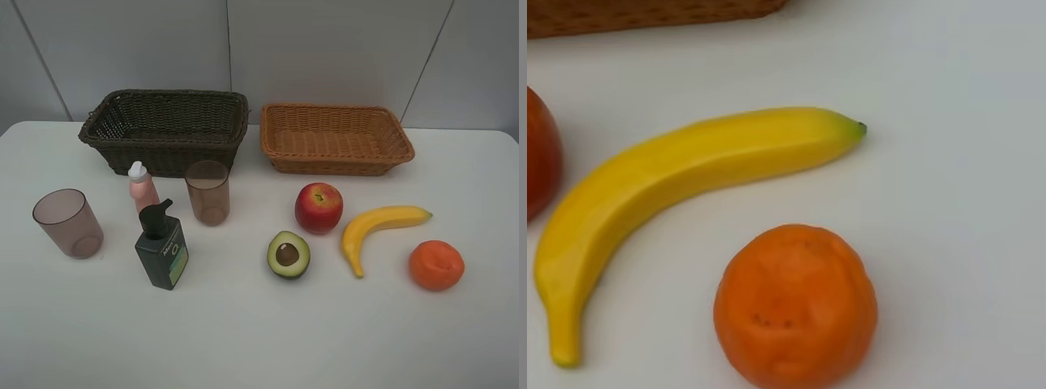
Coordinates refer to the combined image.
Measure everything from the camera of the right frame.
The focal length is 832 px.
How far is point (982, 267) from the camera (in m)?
0.42
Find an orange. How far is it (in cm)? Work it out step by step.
Location: (794, 310)
Edges: (758, 237), (831, 384)
Span in pixels = sqrt((831 - 758)^2 + (384 - 237)^2) = 164 px
Real span ≈ 7.2 cm
Depth = focal length * real span / span in pixels = 832 * 7.2 / 164 = 36.5 cm
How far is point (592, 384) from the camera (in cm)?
40.0
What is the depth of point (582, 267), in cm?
41.7
